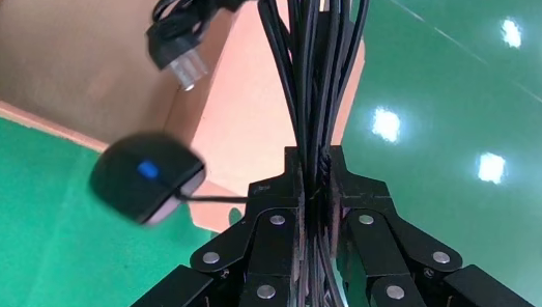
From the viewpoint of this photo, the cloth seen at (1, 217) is 15.0 inches away.
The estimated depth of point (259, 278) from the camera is 3.6 inches.
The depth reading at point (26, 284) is 15.4 inches.
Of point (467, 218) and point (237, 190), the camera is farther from point (467, 218).
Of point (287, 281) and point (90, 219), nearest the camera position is point (287, 281).
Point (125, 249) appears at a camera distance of 17.1 inches.
